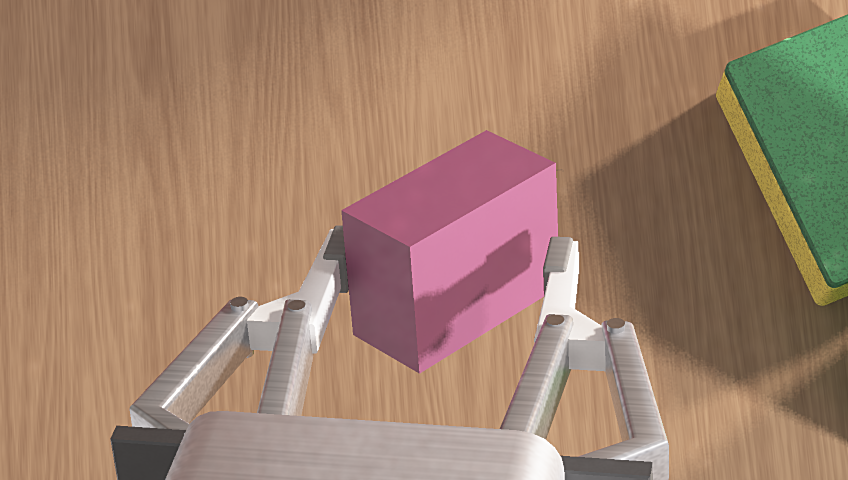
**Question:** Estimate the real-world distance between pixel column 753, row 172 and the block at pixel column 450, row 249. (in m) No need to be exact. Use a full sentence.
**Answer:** The estimated distance from the block at pixel column 450, row 249 to pixel column 753, row 172 is 0.39 m.

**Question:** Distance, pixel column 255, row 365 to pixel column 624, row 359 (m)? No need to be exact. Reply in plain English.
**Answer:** Straight-line distance, pixel column 255, row 365 to pixel column 624, row 359: 0.40 m.

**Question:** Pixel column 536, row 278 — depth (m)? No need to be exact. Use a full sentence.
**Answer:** Pixel column 536, row 278 lies at roughly 0.63 m from the camera.

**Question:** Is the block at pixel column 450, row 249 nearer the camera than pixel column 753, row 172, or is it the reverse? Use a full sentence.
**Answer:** Between the block at pixel column 450, row 249 and pixel column 753, row 172, the one that comes first in depth is the block at pixel column 450, row 249.

